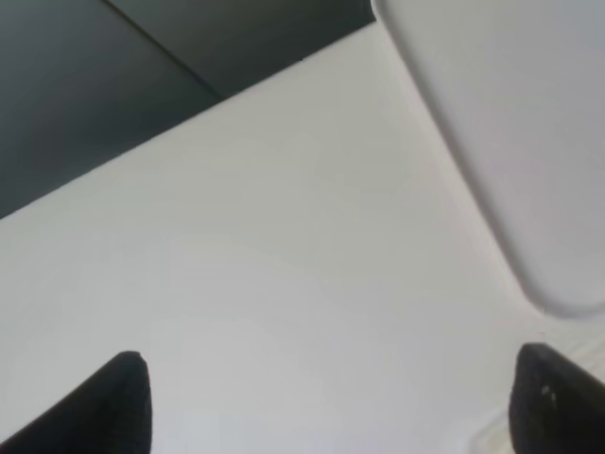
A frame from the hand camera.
Range to the point at x=590, y=412? Roughly is fine. Approximately 3in.
distance from camera to the point at x=551, y=417? Roughly is fine. Approximately 4in.
Estimate depth: the point at x=136, y=378. Roughly is fine. Approximately 4in.
At what distance from the camera does the point at x=427, y=222 appear? Roughly is fine. Approximately 15in.
Depth of the point at x=53, y=192 from the viewer? Roughly is fine. Approximately 16in.
